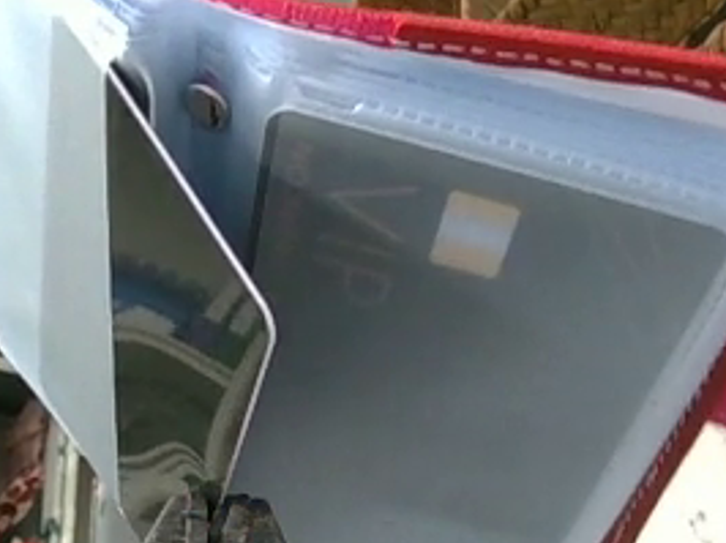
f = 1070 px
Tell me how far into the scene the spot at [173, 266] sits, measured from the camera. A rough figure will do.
From the lens, the spot at [173, 266] is about 5 in away.

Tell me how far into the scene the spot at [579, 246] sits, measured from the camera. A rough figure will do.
From the lens, the spot at [579, 246] is about 5 in away.

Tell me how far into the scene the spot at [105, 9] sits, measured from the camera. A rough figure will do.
From the lens, the spot at [105, 9] is about 5 in away.

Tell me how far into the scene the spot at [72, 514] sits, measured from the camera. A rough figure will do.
From the lens, the spot at [72, 514] is about 108 in away.

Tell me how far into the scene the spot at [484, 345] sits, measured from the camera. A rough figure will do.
From the lens, the spot at [484, 345] is about 5 in away.

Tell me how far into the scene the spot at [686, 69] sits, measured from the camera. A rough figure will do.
From the lens, the spot at [686, 69] is about 5 in away.

